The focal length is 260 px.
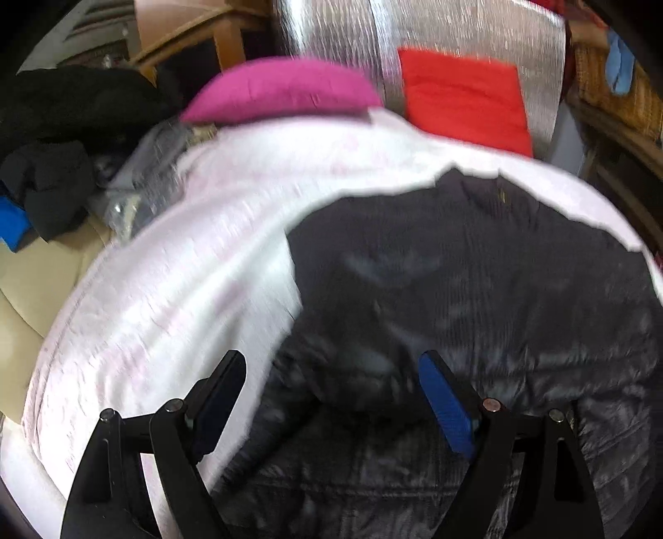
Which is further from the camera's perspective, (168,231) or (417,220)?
(168,231)

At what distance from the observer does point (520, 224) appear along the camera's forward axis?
0.230 meters

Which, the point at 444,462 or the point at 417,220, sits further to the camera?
the point at 417,220

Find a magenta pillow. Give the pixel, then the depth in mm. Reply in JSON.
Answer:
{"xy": [281, 89], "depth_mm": 339}

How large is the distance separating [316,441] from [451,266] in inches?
5.60

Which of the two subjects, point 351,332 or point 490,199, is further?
point 490,199

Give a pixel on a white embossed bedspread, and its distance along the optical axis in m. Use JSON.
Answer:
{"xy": [186, 270], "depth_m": 0.259}

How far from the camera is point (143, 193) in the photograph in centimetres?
37.0

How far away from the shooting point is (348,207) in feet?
0.756

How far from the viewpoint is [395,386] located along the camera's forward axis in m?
0.120

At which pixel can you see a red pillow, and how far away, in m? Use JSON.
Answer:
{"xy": [463, 99], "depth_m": 0.430}

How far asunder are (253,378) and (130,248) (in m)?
0.354

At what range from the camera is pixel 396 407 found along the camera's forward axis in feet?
0.387

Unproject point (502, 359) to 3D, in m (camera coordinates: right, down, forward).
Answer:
(0.101, 0.044, 0.119)

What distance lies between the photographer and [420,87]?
1.465 ft

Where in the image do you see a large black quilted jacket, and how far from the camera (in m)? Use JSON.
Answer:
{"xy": [476, 290], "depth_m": 0.149}

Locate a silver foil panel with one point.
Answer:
(414, 29)

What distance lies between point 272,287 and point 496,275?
0.608 ft

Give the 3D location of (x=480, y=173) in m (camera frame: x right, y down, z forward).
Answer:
(0.249, -0.178, 0.339)

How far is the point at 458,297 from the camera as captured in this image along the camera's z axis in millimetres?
149

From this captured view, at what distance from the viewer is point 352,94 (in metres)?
0.340

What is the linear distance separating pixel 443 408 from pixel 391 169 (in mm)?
339
